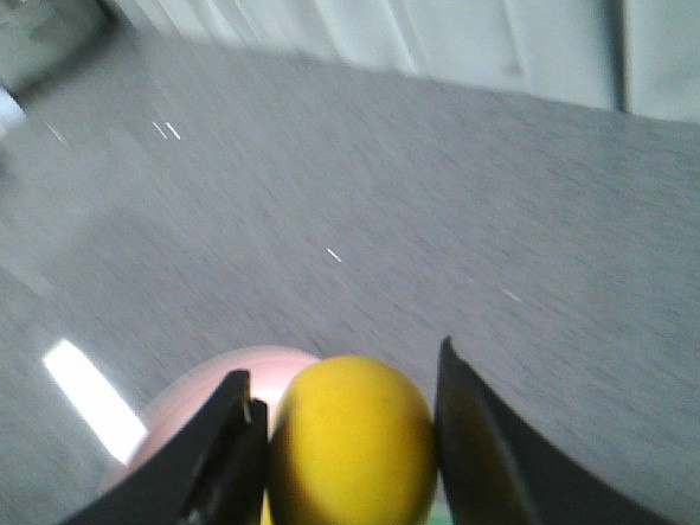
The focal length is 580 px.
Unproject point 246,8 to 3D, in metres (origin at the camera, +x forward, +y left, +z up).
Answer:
(0.757, 0.135, 0.331)

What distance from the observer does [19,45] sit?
95.6 cm

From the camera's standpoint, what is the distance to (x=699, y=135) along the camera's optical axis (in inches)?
17.97

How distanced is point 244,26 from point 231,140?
20.7cm

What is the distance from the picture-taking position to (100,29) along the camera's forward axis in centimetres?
101.8

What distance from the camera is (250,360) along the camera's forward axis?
0.47 m

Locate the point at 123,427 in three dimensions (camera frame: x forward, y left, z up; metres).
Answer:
(0.483, 0.186, -0.135)

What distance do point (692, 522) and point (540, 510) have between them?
30.4cm

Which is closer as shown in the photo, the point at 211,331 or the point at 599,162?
the point at 599,162

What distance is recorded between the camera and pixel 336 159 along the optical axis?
1.969 ft

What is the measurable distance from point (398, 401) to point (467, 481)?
0.077 ft

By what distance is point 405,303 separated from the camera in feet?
1.49

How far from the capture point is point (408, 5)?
1.811ft

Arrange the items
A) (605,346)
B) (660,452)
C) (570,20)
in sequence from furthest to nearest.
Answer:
1. (570,20)
2. (605,346)
3. (660,452)

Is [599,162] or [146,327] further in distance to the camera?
[146,327]

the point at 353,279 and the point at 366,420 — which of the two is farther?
the point at 353,279

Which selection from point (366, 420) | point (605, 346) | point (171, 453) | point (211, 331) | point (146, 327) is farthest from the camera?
point (146, 327)

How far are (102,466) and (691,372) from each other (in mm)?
425

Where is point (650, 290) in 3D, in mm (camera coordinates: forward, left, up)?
(392, -198, -19)

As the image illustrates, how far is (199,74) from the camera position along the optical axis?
2.767 feet

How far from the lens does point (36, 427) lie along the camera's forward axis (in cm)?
51.9

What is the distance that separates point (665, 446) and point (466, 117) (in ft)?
1.12

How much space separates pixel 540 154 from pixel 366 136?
182mm
